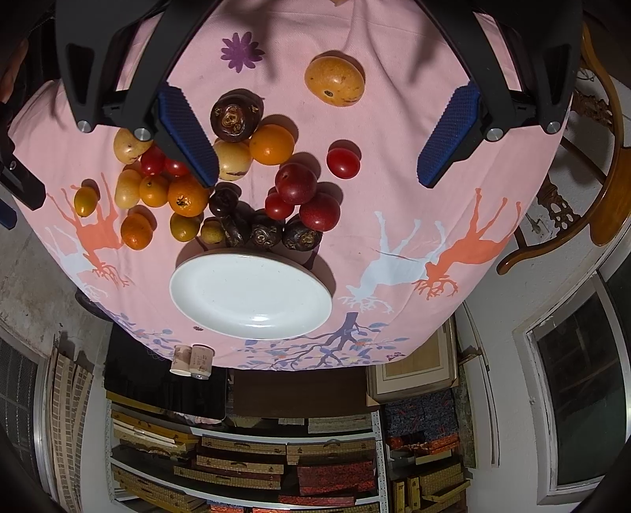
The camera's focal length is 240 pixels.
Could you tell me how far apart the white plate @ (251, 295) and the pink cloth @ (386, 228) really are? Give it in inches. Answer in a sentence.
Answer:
Measured in 3D, the distance from the white plate @ (251, 295) to the pink cloth @ (386, 228) is 9.4 inches.
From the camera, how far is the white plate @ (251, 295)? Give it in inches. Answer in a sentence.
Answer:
The white plate @ (251, 295) sits 15.2 inches from the camera.
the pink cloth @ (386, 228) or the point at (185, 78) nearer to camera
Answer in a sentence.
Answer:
Between the pink cloth @ (386, 228) and the point at (185, 78), the one that comes first in depth is the point at (185, 78).
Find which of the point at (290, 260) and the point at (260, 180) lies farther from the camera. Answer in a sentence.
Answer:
Between the point at (290, 260) and the point at (260, 180), the object deeper in the scene is the point at (290, 260).
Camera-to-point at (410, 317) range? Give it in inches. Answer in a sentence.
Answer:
The point at (410, 317) lies at roughly 18.8 inches from the camera.
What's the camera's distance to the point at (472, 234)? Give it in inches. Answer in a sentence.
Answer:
The estimated depth of the point at (472, 234) from the camera is 11.6 inches.
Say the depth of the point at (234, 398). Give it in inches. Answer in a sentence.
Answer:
The point at (234, 398) is at a depth of 49.0 inches.
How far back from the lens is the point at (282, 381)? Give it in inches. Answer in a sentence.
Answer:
In camera coordinates, the point at (282, 381) has a depth of 52.6 inches.
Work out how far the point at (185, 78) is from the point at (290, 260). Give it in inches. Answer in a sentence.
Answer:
The estimated distance from the point at (290, 260) to the point at (185, 78) is 9.3 inches.
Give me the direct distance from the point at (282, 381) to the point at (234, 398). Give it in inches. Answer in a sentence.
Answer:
Between the point at (282, 381) and the point at (234, 398), the distance is 13.2 inches.
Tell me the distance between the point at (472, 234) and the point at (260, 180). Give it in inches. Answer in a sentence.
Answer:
From the point at (472, 234) to the point at (260, 180) it is 11.3 inches.
